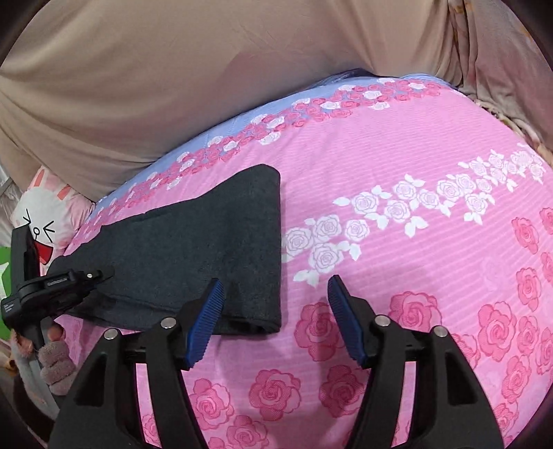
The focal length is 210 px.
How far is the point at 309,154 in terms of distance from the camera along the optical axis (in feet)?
0.808

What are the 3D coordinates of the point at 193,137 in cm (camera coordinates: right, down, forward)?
(-21.4, -22.6, 49.2)

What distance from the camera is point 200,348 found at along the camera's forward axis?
7.5 centimetres

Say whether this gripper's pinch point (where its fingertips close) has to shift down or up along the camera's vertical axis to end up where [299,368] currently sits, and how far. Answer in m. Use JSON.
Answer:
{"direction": "down", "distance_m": 0.050}

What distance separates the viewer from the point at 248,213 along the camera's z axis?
178 mm

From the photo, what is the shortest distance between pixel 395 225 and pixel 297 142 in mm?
187

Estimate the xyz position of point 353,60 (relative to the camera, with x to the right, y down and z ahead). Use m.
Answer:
(0.171, -0.361, 0.340)

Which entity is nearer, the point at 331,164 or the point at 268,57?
the point at 331,164

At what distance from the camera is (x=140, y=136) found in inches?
17.03

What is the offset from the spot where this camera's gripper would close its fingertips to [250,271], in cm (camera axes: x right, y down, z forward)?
(-1.9, -0.4, 1.8)

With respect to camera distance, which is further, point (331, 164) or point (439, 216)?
point (331, 164)

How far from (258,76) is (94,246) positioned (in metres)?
0.499

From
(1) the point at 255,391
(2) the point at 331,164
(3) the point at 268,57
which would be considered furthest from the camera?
(3) the point at 268,57

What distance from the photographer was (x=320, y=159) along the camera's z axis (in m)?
0.232

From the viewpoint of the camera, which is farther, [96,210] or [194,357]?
[96,210]

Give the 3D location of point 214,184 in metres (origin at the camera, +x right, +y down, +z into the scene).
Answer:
(-0.085, -0.056, 0.287)

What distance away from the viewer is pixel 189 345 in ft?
0.217

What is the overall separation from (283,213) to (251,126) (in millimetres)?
269

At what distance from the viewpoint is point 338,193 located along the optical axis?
187 mm

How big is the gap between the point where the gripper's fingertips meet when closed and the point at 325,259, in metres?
0.043

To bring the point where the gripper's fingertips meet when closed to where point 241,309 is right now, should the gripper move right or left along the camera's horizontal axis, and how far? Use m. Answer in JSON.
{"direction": "left", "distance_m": 0.023}

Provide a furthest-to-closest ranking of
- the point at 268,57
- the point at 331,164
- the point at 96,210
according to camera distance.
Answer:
the point at 96,210 → the point at 268,57 → the point at 331,164

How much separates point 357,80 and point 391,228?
1.308ft

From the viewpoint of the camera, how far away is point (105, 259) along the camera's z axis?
26.5cm

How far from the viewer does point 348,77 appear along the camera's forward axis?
0.391 meters

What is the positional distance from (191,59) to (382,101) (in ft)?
1.167

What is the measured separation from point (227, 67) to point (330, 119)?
23.4cm
